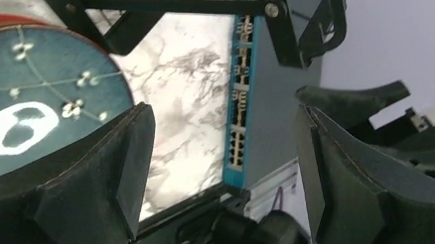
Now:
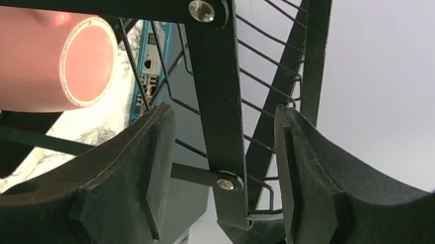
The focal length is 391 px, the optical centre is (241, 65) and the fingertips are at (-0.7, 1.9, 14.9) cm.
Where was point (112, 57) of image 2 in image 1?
out of view
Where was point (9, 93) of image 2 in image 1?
out of view
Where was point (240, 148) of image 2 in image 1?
out of view
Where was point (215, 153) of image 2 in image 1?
out of view
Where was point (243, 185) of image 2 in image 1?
[286, 10]
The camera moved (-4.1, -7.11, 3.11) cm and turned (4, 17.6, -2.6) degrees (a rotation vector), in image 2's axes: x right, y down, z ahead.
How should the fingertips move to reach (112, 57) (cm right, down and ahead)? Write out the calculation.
Match in image 1: out of view, so can't triangulate
Estimated depth ≈ 27.0 cm
Right of the camera = (x - centre x) * depth / focal length = (112 - 241) * 27.0 / 391 = -8.9 cm
Down from the camera = (y - centre y) * depth / focal length = (57 - 65) * 27.0 / 391 = -0.6 cm
Offset = (right, down, depth) - fingertips = (-8.9, -0.6, 27.0) - (-0.7, 1.9, 14.9) = (-8.2, -2.5, 12.1) cm
Between the fingers? no
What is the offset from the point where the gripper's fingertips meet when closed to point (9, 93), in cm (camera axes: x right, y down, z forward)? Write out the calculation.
Match in image 1: out of view, so can't triangulate
Estimated depth ≈ 23.3 cm
Right of the camera ≈ -14.0 cm
Down from the camera ≈ 1.7 cm
Offset = (right, down, depth) - fingertips = (-14.0, 1.7, 23.3) - (-0.7, 1.9, 14.9) = (-13.3, -0.2, 8.4) cm
Between the fingers? no
